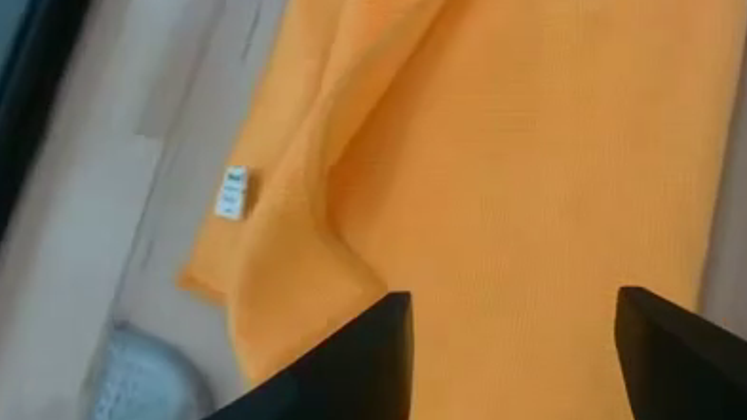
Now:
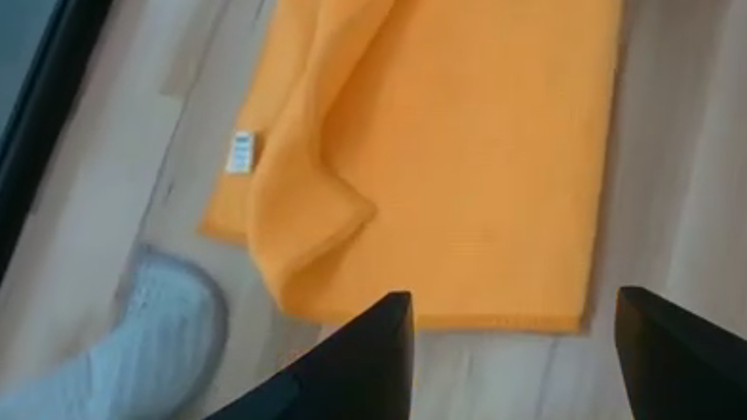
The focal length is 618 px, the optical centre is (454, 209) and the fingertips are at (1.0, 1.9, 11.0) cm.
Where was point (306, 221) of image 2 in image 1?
[303, 297]
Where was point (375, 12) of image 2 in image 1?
[406, 34]
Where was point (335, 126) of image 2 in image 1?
[346, 179]
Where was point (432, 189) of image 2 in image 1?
[464, 269]
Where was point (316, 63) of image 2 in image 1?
[327, 98]
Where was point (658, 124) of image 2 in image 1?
out of view
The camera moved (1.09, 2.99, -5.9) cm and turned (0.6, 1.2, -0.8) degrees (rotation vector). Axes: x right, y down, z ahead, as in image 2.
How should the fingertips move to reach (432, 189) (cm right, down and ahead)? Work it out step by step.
Same point in image 1: (464, 269)
Lens distortion: small
Without the rotation = (464, 269) rotated by (-0.6, -1.2, 0.8) degrees = (450, 276)
Parallax in y = 276 - 189 = 87 px
Pixels from centre = 276 - 209 = 67 px
Depth = (focal length * move down - pixels from centre * move ahead) / parallax = (618 * 2.99 - 67 * (-5.9)) / 87 = (1847.82 - (-395.3)) / 87 = 2243.12 / 87 = 25.8 cm
Right of the camera = (x - centre x) * depth / focal length = (432 - 454) * 25.8 / 618 = -0.9 cm
Down from the camera = (y - centre y) * depth / focal length = (189 - 209) * 25.8 / 618 = -0.8 cm
From the fingertips = (right, down, depth) - fingertips = (-0.9, -0.8, 25.8) - (1.0, 1.9, 11.0) = (-1.9, -2.7, 14.8) cm
Would closing now pinch that exact spot? no
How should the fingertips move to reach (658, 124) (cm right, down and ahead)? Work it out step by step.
Same point in image 1: out of view, so can't triangulate
Depth: about 22.7 cm
Right of the camera = (x - centre x) * depth / focal length = (658 - 454) * 22.7 / 618 = 7.5 cm
Down from the camera = (y - centre y) * depth / focal length = (124 - 209) * 22.7 / 618 = -3.1 cm
From the fingertips = (right, down, depth) - fingertips = (7.5, -3.1, 22.7) - (1.0, 1.9, 11.0) = (6.5, -5.0, 11.7) cm
Would closing now pinch that exact spot? no
